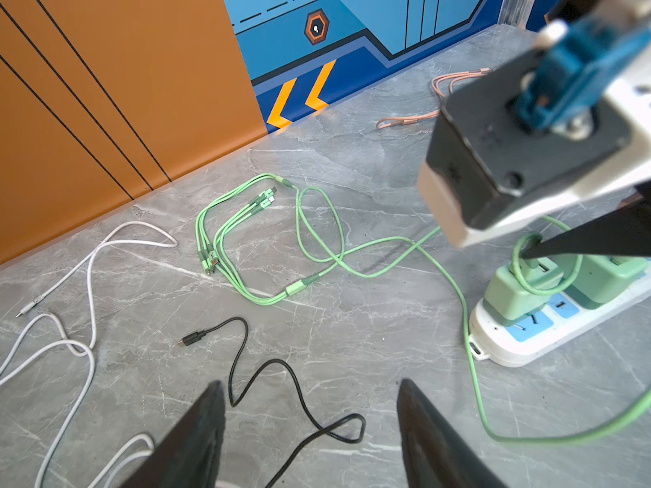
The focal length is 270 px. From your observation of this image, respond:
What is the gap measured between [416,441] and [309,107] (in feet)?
1.82

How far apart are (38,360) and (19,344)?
0.05 metres

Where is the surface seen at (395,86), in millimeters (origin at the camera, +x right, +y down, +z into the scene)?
(130, -279, 517)

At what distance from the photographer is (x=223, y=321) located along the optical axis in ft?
1.00

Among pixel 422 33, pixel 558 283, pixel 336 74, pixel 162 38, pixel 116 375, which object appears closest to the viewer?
pixel 558 283

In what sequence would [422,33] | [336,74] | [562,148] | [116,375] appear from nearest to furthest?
[562,148] < [116,375] < [336,74] < [422,33]

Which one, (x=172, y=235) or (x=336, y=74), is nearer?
(x=172, y=235)

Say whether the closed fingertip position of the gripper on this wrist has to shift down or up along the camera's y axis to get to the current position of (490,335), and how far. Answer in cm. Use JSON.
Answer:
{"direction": "down", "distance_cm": 2.1}

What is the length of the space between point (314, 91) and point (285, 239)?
1.047 feet

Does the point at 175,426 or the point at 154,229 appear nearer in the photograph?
the point at 175,426

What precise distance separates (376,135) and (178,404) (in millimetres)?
424

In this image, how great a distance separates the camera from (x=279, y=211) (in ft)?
1.26

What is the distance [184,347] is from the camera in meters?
0.29

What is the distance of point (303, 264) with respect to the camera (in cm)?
33.0

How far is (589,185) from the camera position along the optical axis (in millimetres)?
72

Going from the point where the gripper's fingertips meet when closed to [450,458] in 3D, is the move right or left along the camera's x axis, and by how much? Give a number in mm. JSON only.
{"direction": "right", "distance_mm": 33}

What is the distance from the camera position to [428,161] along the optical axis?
0.09 metres

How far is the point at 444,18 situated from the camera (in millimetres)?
562

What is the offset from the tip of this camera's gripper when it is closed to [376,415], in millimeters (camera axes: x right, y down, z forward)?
(46, 87, 140)

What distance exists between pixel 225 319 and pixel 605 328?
359 millimetres

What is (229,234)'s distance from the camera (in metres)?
0.37

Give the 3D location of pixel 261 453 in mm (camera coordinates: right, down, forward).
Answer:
(-55, 166, 233)

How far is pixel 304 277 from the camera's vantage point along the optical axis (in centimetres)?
31.9

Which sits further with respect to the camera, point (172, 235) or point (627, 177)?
point (172, 235)

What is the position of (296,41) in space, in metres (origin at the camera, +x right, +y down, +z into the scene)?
(-0.051, -0.318, 0.451)

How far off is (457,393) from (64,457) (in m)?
0.36

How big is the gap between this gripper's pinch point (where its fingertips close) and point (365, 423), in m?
0.17
